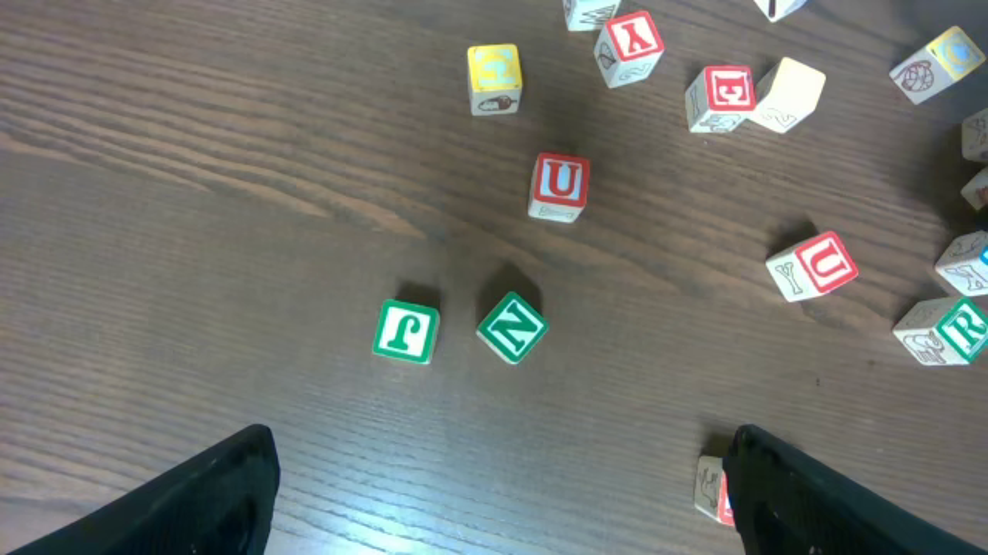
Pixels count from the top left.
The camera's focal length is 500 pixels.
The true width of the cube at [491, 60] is 30 millimeters.
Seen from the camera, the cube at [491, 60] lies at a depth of 298 millimeters.
